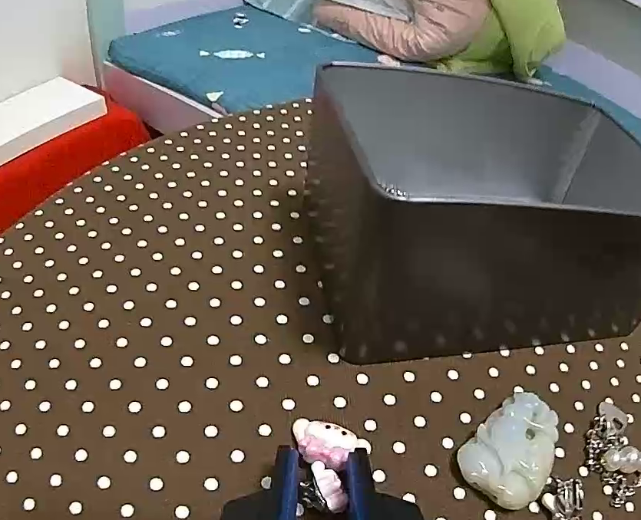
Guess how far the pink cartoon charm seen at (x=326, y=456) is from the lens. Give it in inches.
4.7 in
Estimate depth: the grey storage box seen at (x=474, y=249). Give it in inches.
4.9 in
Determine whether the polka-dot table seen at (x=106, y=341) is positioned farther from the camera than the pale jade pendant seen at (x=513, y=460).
yes
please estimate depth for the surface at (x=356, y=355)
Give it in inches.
6.0 in
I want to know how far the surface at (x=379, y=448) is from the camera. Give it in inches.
5.2 in
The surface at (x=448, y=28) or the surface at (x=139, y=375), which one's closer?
the surface at (x=139, y=375)
